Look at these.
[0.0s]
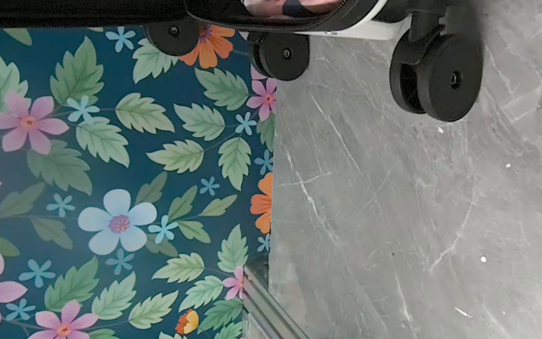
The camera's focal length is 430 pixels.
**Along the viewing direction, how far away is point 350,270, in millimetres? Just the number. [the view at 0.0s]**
470

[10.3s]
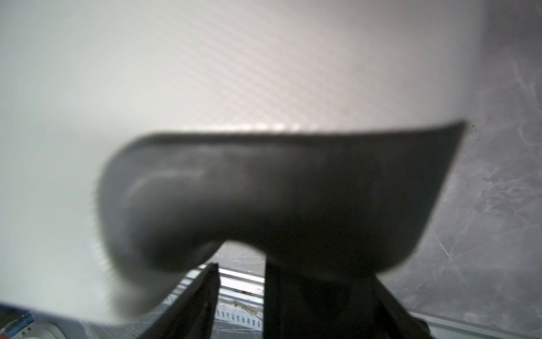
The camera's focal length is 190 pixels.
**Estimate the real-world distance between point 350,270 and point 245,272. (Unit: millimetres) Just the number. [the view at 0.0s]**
319

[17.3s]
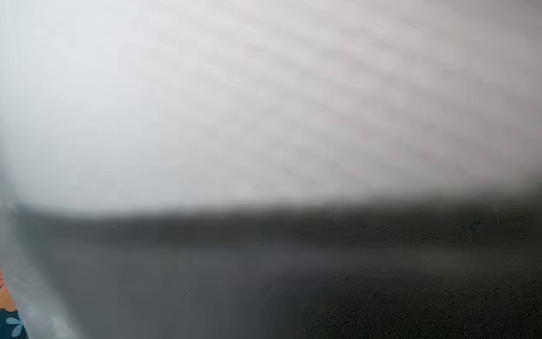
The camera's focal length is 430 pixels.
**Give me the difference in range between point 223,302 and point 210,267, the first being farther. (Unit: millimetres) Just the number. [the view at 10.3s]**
296

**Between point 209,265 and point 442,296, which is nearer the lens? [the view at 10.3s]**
point 209,265

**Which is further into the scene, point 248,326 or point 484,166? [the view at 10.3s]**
point 248,326

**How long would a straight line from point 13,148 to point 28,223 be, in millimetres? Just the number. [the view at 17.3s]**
72

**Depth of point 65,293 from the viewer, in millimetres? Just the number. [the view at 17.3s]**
511

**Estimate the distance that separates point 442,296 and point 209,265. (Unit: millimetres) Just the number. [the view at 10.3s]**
363

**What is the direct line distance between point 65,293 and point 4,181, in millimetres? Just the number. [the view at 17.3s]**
119

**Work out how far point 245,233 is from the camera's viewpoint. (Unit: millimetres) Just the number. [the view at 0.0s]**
741

